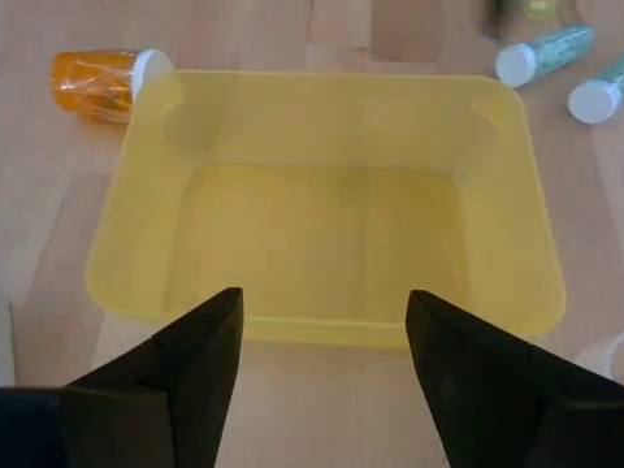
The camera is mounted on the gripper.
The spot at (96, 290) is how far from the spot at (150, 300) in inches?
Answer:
around 2.2 inches
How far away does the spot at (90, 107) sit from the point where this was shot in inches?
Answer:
around 10.4 inches
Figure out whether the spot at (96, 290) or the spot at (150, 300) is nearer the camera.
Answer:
the spot at (96, 290)
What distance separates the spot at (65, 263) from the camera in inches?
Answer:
around 9.3 inches
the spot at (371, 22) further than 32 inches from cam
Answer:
no
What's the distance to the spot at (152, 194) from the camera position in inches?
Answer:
around 8.7 inches
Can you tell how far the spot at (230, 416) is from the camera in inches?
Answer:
around 8.0 inches
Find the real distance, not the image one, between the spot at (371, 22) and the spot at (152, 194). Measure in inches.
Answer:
around 8.6 inches
